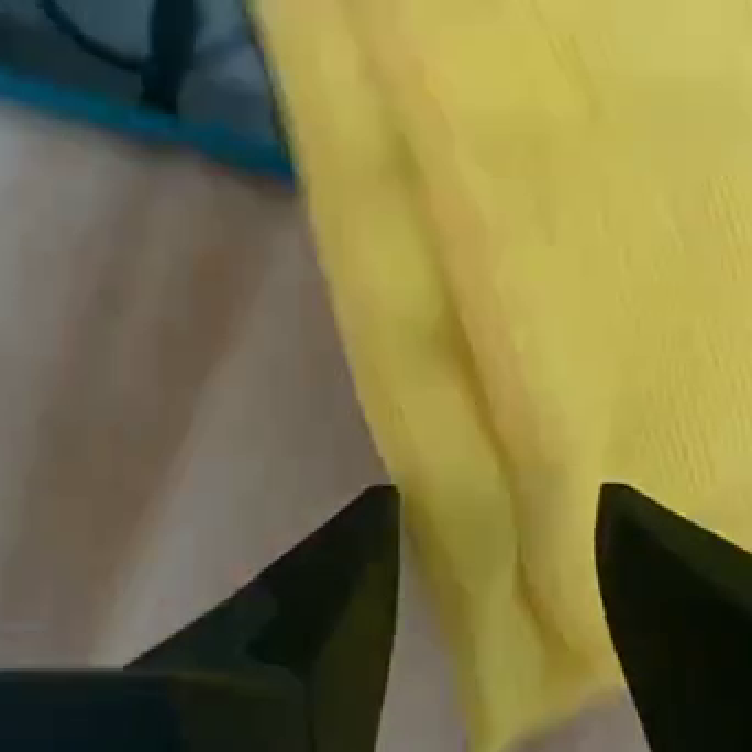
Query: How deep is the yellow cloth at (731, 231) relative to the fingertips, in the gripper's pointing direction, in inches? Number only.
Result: 1.4
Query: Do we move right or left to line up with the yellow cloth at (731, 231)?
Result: right
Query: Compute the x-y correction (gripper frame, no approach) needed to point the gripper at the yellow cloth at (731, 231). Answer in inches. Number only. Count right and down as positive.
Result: (1.7, -1.5)
